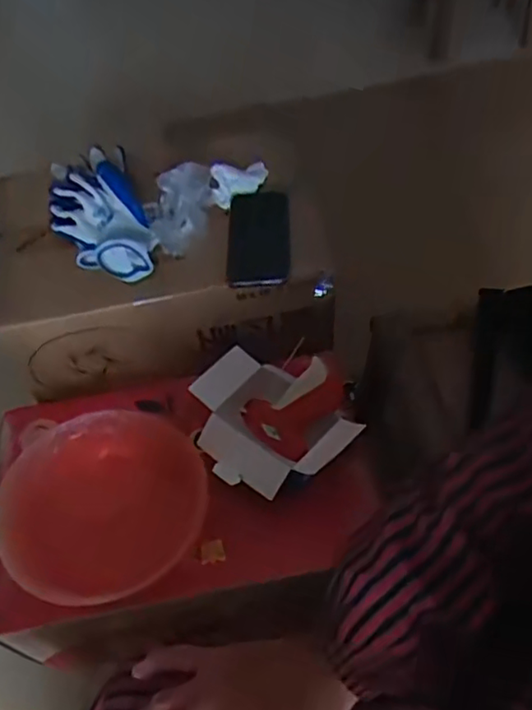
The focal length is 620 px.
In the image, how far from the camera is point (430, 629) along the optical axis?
1.179ft

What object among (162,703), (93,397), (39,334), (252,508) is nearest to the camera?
(162,703)

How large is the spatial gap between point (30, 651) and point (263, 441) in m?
0.391

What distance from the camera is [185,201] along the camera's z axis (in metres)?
0.792

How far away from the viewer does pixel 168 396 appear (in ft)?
2.923

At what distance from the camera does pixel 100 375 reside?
0.847 meters

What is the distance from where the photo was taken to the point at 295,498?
691 millimetres

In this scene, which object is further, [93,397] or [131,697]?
[93,397]

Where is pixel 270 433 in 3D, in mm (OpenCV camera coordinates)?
(5, 96, 759)

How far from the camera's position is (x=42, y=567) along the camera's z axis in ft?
2.241

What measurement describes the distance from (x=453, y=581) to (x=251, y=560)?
0.387 metres

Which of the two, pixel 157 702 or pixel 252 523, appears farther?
pixel 252 523

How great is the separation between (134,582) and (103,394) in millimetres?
280

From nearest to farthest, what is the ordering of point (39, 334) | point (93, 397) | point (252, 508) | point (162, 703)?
point (162, 703), point (252, 508), point (39, 334), point (93, 397)

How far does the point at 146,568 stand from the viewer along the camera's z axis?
0.699 meters

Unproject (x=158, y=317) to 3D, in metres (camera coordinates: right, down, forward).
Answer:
(-0.133, -0.046, 0.780)

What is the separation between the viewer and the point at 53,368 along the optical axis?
0.820m

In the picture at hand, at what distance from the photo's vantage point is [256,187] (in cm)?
83.7

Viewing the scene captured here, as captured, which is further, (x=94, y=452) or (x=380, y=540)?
(x=94, y=452)

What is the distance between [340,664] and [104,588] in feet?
1.300

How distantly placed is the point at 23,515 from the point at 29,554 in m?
0.044

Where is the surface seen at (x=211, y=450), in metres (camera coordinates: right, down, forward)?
(-0.066, 0.116, 0.754)

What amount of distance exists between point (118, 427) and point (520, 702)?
1.783ft
